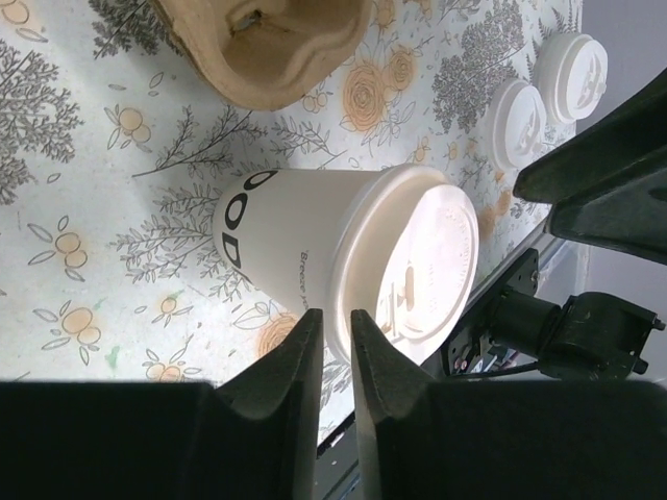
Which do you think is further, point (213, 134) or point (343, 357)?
point (213, 134)

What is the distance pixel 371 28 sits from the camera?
289mm

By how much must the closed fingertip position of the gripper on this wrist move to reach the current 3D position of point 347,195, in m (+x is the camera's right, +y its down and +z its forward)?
(0.004, -0.042, 0.027)

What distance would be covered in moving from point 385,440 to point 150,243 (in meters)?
0.20

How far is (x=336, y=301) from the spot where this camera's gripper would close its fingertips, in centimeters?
1.0

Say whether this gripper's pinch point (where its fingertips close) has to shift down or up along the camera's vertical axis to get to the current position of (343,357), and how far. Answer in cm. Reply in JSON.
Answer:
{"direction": "down", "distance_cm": 2.0}

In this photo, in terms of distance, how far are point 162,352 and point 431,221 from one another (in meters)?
0.16

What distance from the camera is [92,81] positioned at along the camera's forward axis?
0.622 feet

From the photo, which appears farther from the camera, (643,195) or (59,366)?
(59,366)

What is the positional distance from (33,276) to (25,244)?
1.4 centimetres

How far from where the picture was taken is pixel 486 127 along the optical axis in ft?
1.36

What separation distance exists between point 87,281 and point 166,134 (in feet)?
0.25

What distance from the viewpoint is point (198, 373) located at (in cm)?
25.9

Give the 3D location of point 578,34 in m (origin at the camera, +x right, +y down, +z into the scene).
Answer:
(0.252, -0.221, 0.451)

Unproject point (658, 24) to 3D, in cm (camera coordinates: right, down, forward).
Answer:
(38.7, -26.9, 52.1)

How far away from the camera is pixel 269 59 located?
0.20 meters

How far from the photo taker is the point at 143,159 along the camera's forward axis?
0.693ft

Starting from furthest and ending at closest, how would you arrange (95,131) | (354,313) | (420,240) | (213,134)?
(213,134)
(95,131)
(420,240)
(354,313)

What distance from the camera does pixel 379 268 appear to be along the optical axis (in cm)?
15.6

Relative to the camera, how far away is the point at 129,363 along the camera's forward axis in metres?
0.23

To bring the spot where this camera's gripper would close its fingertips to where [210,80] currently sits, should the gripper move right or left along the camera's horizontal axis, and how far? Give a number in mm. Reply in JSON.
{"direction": "left", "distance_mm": 49}

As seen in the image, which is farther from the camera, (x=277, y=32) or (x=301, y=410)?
(x=277, y=32)

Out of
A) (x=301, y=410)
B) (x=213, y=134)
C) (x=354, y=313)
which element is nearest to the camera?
(x=301, y=410)

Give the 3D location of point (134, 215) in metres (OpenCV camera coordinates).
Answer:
(-0.094, -0.016, 0.215)

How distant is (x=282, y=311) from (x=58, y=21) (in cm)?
19.0

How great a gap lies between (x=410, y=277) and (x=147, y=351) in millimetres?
147

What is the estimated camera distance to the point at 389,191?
16.0 centimetres
